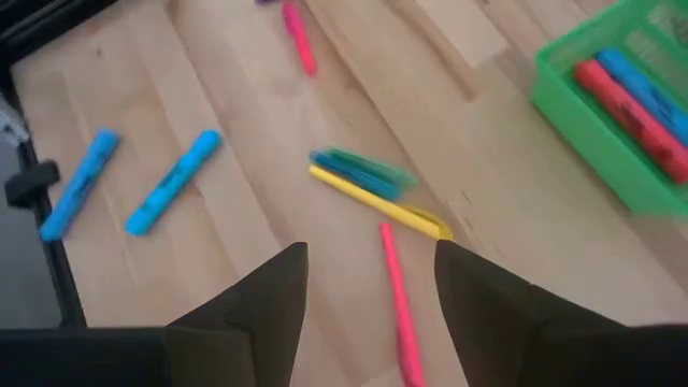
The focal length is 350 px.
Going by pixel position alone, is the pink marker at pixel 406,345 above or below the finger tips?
below

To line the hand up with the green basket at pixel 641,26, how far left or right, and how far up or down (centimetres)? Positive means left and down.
[-22.7, -8.6]

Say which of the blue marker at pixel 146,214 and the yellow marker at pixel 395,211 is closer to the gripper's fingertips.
yellow marker

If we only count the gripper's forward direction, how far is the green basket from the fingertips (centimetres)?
20.8

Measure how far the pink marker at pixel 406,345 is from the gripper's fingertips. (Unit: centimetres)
19.0

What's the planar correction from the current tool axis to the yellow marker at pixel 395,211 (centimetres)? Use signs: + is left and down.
[-3.4, 5.9]

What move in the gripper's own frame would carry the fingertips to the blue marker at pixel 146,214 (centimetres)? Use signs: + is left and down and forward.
[19.1, 7.3, 19.9]

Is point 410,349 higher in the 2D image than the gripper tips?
no

